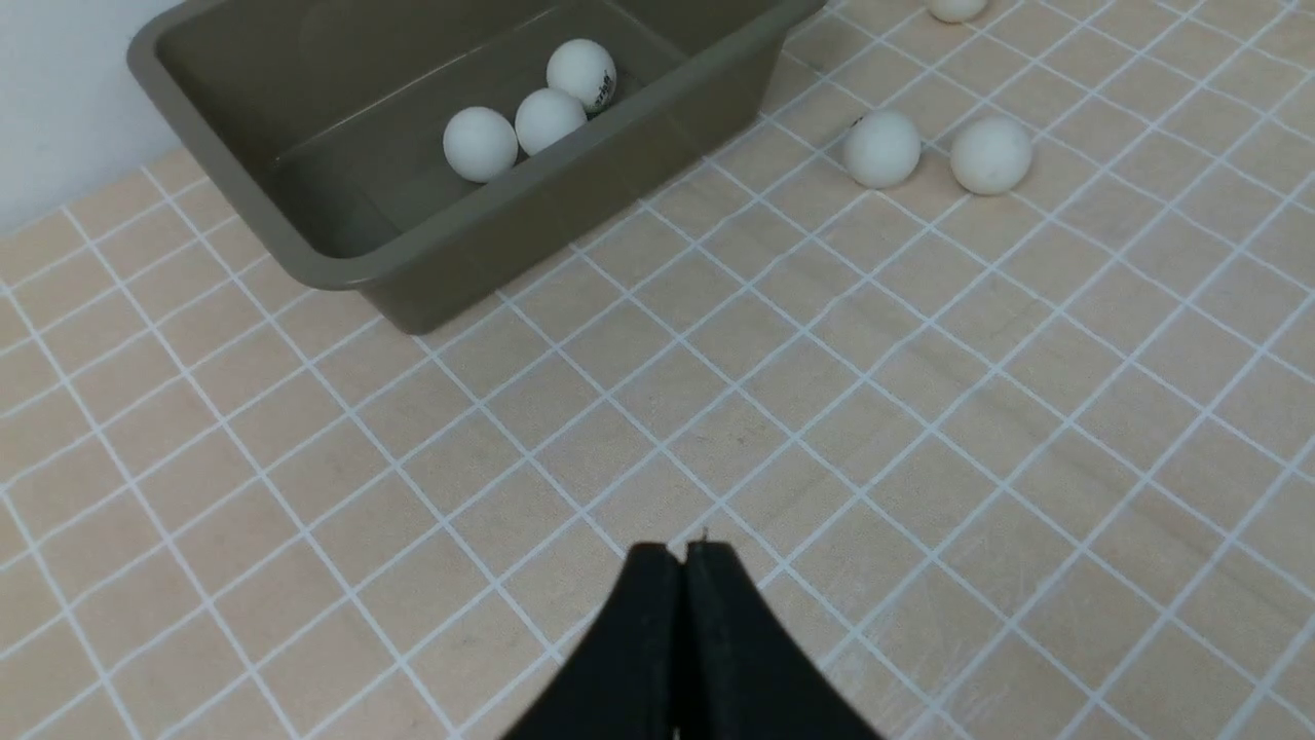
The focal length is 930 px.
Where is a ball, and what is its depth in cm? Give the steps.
Pixel: (477, 135)
Edge pixels: (448, 161), (511, 125)
Size in pixels = sqrt((511 - 448)^2 + (161 - 125)^2) = 73 px
Actual size ≈ 3.9 cm
Depth = focal length * actual size / size in pixels = 930 * 3.9 / 73 = 49.7 cm
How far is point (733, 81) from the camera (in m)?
0.476
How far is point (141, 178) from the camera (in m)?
0.546
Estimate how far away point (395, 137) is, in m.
0.546
